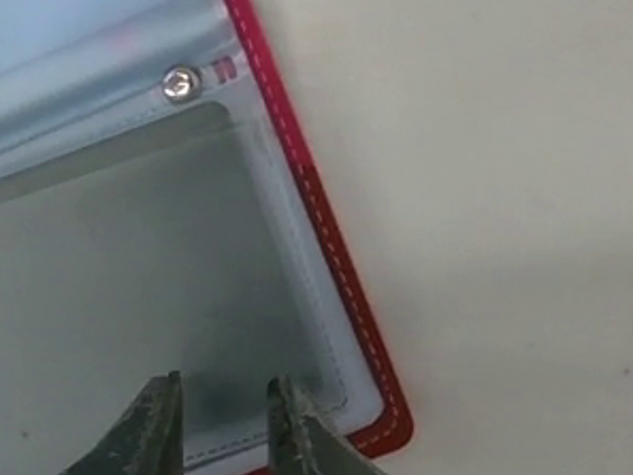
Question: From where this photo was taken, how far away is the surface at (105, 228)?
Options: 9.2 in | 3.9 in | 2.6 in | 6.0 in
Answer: 6.0 in

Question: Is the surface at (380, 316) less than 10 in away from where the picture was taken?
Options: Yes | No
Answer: Yes

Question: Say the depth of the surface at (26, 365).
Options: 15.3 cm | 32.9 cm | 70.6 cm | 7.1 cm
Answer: 15.3 cm

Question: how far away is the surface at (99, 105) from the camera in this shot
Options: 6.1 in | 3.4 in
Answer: 6.1 in

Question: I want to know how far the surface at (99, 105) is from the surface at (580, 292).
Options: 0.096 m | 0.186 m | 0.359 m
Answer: 0.096 m

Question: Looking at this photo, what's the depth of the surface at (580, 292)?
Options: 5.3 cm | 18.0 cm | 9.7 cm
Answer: 18.0 cm

